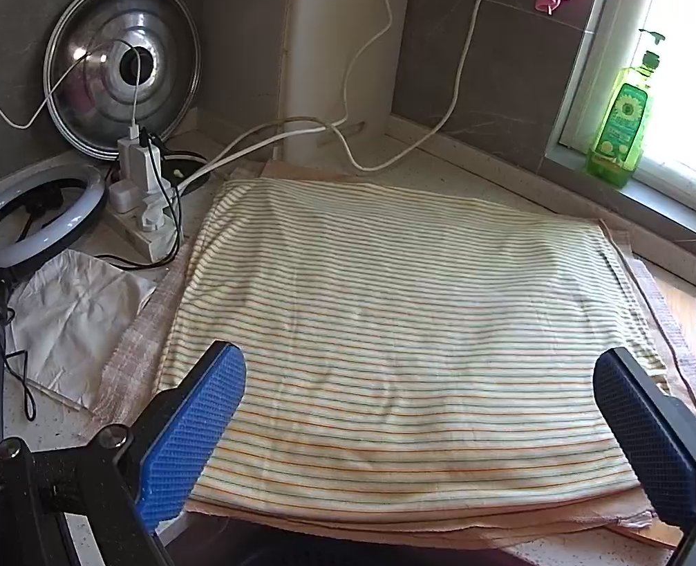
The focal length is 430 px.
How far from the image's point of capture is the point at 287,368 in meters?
0.396

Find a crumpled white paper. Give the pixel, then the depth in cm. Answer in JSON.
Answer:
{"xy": [67, 316], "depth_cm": 40.4}

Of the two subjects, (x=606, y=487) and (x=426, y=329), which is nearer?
(x=606, y=487)

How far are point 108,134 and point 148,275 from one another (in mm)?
292

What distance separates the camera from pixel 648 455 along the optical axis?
0.071m

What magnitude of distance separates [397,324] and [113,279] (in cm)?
33.5

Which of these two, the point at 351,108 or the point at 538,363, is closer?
the point at 538,363

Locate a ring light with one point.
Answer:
(33,221)

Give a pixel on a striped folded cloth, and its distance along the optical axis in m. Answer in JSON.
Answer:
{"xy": [407, 344], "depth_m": 0.431}

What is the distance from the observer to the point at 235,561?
47.1cm

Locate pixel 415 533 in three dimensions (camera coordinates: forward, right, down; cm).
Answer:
(30.8, 4.7, 21.1)

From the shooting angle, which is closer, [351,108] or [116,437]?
[116,437]

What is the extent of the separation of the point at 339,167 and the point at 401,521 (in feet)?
1.919

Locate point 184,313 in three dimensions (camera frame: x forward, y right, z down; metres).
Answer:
(0.423, -0.172, 0.035)

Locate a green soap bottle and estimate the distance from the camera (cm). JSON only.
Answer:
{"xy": [621, 123], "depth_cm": 56.9}

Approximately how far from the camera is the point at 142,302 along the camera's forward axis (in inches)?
16.96

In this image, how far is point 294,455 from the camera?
1.105 feet

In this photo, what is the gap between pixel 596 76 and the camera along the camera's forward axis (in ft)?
2.080

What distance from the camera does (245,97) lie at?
0.659 meters

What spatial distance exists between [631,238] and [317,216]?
1.759 ft

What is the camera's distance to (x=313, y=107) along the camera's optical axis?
2.133 ft
